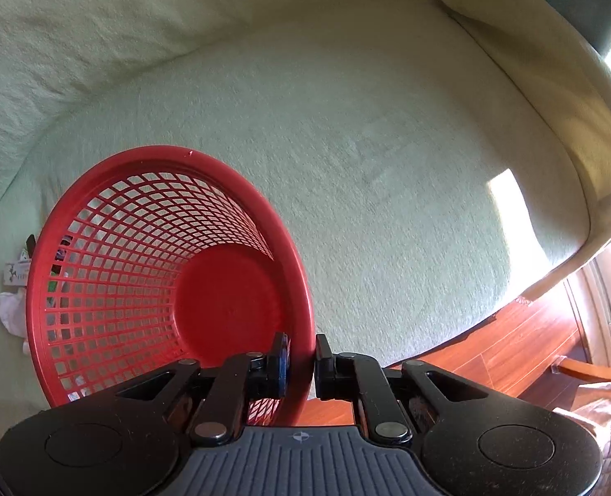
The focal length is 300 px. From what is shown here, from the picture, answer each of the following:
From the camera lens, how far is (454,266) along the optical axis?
326 mm

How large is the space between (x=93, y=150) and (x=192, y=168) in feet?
1.35

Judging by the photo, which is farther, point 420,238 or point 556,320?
point 556,320

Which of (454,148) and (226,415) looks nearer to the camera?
(226,415)

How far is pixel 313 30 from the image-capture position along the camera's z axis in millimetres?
417

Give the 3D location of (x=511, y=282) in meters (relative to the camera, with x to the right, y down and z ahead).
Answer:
(0.264, 0.039, 0.328)

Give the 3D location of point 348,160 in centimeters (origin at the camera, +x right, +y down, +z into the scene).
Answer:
(5.2, -10.5, 35.6)

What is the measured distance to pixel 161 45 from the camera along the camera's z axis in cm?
37.1

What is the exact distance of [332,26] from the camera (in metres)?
0.42

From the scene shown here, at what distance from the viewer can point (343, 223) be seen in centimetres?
34.0

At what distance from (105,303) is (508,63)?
65.3 centimetres

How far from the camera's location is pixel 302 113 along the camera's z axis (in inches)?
14.78

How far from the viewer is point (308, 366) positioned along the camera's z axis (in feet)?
0.36

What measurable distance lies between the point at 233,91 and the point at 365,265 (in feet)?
0.98

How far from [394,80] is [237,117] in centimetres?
22.9

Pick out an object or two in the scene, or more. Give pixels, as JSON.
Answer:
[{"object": "red basket", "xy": [95, 212]}]

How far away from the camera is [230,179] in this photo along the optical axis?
0.415 ft

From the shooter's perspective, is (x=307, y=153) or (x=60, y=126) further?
(x=60, y=126)
